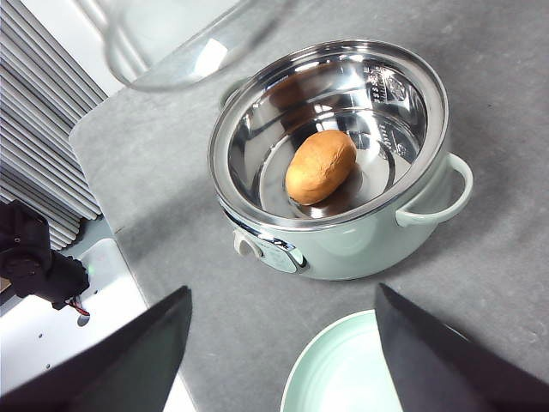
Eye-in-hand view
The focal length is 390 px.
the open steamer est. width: 0.22 metres.
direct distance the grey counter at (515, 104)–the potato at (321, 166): 0.27 metres.
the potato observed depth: 0.40 metres.
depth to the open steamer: 0.33 metres.
